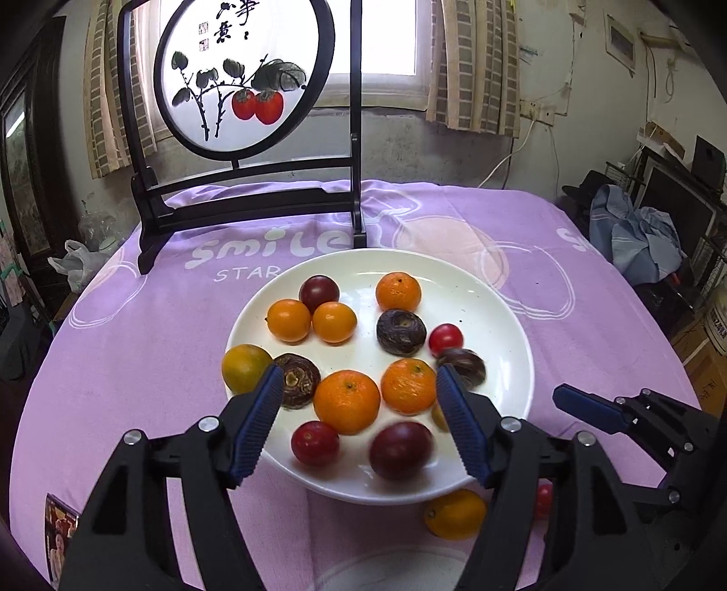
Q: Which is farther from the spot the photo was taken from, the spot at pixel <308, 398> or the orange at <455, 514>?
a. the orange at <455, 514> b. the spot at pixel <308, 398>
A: b
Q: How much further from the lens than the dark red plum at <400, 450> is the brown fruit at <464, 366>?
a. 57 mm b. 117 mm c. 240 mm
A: a
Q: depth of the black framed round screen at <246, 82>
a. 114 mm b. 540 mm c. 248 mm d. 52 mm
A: c
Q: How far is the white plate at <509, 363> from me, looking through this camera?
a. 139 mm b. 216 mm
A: b
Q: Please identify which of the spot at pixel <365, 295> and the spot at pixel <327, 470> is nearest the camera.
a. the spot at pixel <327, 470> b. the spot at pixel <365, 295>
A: a
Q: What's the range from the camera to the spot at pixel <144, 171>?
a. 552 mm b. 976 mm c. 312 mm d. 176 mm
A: c
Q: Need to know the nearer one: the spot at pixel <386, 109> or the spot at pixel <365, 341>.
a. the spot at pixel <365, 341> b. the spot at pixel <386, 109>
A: a
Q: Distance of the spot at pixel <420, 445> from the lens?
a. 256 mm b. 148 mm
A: b
